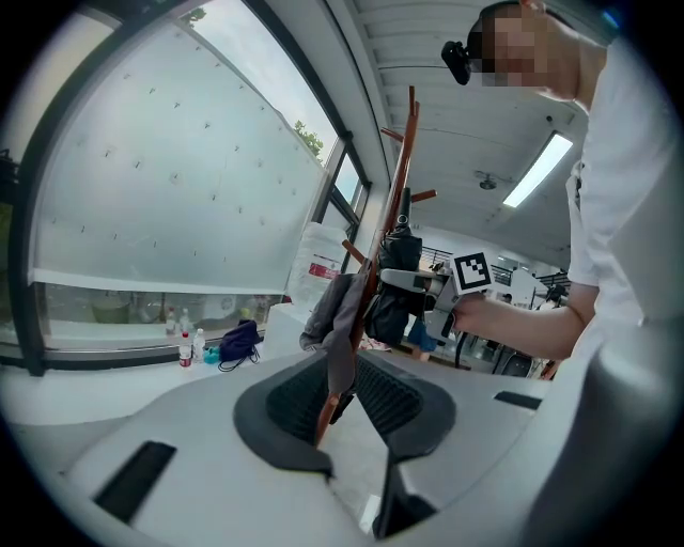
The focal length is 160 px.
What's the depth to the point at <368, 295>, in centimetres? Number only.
34.4
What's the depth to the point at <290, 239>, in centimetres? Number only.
129.1
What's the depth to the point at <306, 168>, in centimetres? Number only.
118.8
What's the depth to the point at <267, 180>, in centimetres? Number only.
93.0
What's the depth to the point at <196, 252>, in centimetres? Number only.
67.9
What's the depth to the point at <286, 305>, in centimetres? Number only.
87.0
